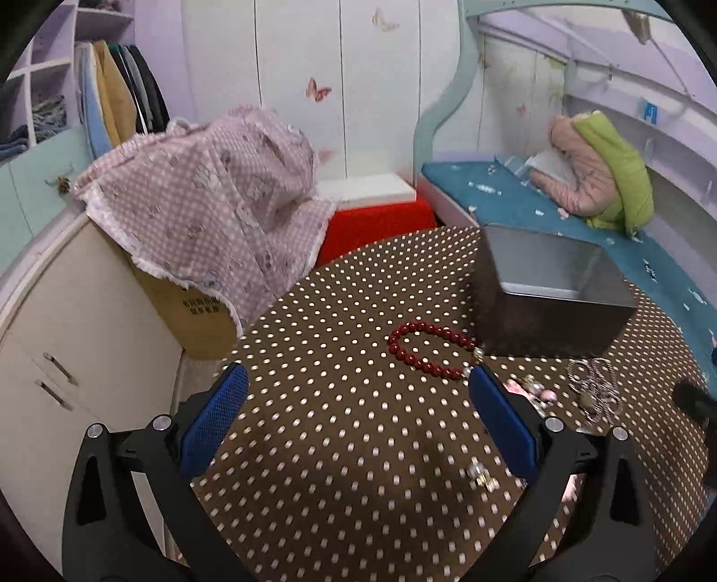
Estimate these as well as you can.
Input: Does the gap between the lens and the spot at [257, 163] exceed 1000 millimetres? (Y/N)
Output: N
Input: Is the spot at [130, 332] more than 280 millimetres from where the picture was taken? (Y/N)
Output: Y
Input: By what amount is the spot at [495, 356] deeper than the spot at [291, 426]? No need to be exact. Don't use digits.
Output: Thirty-two millimetres
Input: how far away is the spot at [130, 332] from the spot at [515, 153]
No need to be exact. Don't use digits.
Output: Two thousand one hundred thirty-five millimetres
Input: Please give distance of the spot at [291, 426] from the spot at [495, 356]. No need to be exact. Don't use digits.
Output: One hundred sixty-four millimetres
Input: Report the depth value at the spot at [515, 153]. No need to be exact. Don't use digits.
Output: One thousand three hundred ninety-seven millimetres
